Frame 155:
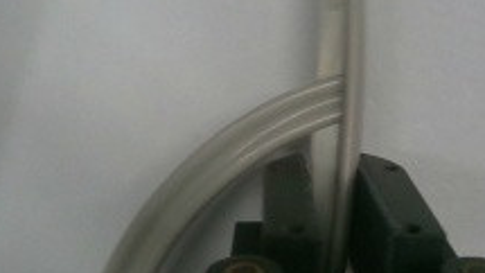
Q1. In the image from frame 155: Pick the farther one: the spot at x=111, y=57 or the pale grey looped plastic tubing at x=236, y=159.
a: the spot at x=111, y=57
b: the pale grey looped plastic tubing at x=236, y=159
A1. a

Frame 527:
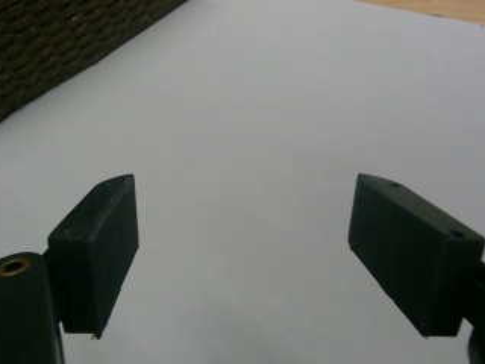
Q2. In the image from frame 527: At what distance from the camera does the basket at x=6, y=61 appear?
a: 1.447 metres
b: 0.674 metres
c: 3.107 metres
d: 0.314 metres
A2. d

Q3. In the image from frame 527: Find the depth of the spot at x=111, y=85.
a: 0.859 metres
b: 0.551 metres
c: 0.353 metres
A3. c

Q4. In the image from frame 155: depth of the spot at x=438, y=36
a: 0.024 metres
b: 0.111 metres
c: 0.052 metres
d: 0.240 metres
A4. b

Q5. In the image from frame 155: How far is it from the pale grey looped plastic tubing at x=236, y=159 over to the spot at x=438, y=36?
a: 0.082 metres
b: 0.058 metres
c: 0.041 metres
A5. b

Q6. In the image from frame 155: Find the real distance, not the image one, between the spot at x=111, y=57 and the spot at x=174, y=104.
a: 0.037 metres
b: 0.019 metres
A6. b

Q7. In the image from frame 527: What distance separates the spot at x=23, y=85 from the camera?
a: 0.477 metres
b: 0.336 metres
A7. b

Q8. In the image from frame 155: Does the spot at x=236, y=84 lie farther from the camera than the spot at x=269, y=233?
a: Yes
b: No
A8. a

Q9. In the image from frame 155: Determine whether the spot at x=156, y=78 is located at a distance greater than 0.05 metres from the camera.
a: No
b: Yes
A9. b

